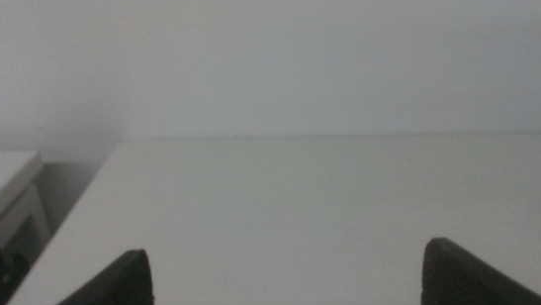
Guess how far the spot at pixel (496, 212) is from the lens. 46.9 centimetres
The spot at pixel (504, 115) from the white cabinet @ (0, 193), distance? 68.1 centimetres
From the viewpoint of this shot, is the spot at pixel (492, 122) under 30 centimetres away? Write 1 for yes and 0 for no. 0
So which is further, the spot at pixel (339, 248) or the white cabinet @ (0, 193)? The white cabinet @ (0, 193)
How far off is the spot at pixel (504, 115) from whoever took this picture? 65.0 centimetres
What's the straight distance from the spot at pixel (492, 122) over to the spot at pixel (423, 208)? 25.9 centimetres
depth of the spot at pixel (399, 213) 47.4 centimetres
